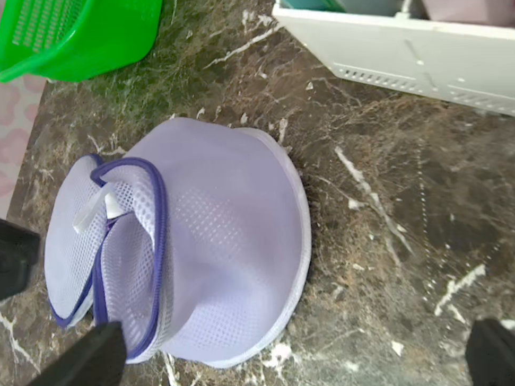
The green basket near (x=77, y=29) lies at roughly 35.1 cm from the camera.
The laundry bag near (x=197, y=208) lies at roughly 20.7 cm from the camera.
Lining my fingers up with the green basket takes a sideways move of 21.3 cm to the left.
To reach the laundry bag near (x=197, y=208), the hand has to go left.
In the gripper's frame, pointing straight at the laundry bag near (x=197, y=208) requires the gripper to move down.
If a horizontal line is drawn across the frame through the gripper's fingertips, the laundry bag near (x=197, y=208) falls above it.
